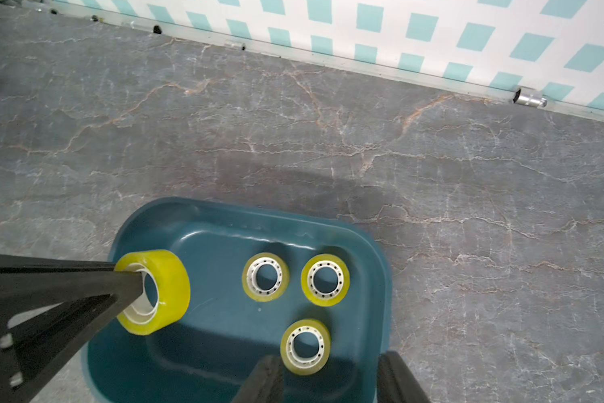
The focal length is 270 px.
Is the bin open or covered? The bin is open at the top.
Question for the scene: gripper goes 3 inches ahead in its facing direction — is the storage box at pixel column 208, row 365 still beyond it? yes
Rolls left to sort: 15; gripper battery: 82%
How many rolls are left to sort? There are 15 rolls left to sort.
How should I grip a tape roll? Pinch its ring wall gently.
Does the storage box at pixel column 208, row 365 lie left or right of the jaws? left
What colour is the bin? The bin is dark teal.
